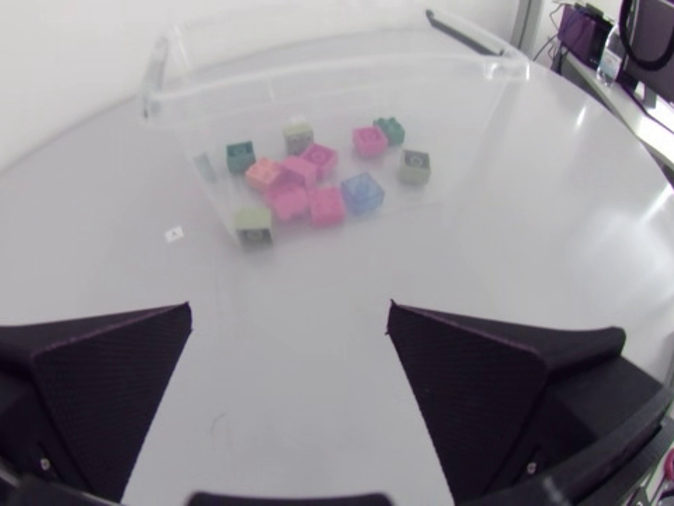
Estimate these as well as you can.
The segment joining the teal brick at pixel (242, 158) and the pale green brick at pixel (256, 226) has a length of 8.4 cm.
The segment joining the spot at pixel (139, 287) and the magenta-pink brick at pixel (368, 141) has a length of 23.8 cm.
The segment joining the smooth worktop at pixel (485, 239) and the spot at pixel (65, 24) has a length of 67.5 cm.
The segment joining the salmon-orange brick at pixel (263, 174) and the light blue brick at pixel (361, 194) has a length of 9.4 cm.
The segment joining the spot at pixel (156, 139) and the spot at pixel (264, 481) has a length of 43.2 cm.
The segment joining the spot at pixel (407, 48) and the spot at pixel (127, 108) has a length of 47.2 cm.
